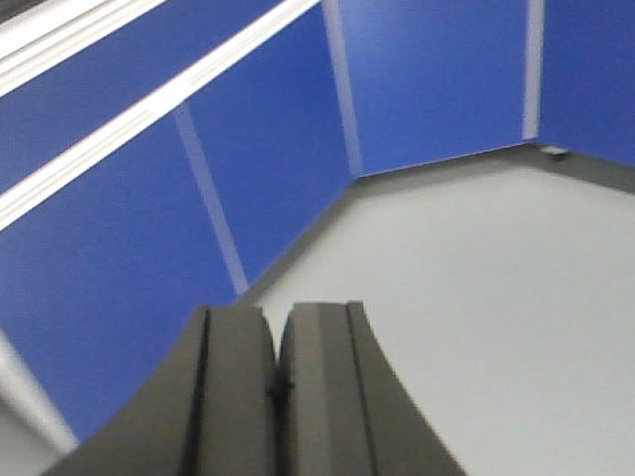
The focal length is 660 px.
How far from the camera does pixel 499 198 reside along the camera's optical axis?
1406 mm

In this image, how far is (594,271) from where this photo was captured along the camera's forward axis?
4.047ft

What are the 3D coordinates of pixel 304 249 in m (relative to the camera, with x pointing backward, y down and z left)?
(-1.396, 0.023, 0.027)

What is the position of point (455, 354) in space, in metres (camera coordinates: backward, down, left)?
(-1.156, 0.195, -0.234)

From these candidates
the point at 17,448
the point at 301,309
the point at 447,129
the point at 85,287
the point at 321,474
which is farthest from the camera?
the point at 447,129

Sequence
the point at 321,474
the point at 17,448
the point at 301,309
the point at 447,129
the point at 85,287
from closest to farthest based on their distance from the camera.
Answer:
the point at 321,474, the point at 301,309, the point at 85,287, the point at 17,448, the point at 447,129

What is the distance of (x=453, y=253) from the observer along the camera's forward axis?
1.321m

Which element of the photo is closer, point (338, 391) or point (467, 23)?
point (338, 391)

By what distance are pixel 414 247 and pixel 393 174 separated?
0.762 ft

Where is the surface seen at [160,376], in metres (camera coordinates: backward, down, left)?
(-0.095, 0.020, 0.022)

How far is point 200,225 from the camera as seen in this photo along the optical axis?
1069mm

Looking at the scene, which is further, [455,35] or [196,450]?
[455,35]

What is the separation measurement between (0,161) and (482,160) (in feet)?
3.475

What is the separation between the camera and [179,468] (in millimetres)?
76

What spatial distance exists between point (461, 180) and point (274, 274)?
1.525 ft

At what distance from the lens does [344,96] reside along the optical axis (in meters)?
1.281

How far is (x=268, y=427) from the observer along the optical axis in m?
0.089

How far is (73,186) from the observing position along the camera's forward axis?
84.5cm

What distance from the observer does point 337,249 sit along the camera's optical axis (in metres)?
1.381

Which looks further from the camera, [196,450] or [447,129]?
[447,129]

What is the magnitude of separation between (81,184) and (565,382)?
0.794 meters

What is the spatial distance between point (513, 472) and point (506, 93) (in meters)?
0.710

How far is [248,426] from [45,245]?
2.710ft
